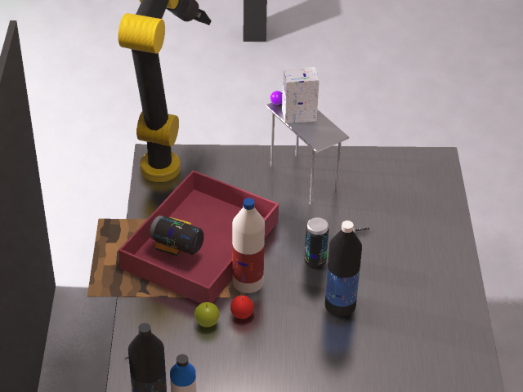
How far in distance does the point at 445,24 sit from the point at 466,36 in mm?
130

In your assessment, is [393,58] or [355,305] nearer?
[355,305]

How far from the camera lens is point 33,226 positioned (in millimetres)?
3831

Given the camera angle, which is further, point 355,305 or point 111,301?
point 111,301

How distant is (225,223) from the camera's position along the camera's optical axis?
3542 millimetres

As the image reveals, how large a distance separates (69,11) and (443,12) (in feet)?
5.851

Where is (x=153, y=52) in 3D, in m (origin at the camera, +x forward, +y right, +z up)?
(3.274, -0.300, 0.398)

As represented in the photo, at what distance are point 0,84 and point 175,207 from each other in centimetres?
64.8

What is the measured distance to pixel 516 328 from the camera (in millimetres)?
4166

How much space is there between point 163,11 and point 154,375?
3.717 ft

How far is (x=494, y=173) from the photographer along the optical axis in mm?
4783

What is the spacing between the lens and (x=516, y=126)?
5.008 metres

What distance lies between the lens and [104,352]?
13.310ft

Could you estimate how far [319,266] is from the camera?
341.1 centimetres

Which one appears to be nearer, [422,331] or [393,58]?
[422,331]

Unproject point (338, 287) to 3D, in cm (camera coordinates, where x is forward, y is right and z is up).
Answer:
(320.3, 21.0, -24.7)

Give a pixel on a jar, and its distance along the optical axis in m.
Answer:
[316,242], 3.342 m

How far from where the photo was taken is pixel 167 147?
3636 mm
